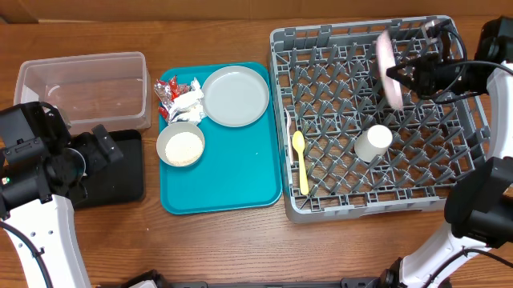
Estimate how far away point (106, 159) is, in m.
0.607
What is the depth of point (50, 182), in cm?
42.7
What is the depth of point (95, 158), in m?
0.605
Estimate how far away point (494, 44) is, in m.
0.564
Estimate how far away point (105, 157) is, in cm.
60.8
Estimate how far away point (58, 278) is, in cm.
39.2
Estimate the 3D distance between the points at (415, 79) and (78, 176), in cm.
62.4
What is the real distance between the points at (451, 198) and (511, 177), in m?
0.100
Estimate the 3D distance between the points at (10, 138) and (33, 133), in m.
0.026
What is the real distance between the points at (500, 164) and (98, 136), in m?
0.601
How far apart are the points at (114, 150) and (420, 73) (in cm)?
57.5
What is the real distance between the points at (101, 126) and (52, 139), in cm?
12.2
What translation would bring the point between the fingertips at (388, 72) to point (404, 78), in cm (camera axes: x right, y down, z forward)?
2.9, 1.5, -1.0
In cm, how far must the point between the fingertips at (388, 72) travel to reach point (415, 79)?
6.5
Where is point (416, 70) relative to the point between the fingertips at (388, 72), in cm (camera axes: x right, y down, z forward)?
3.4, 0.6, -5.6
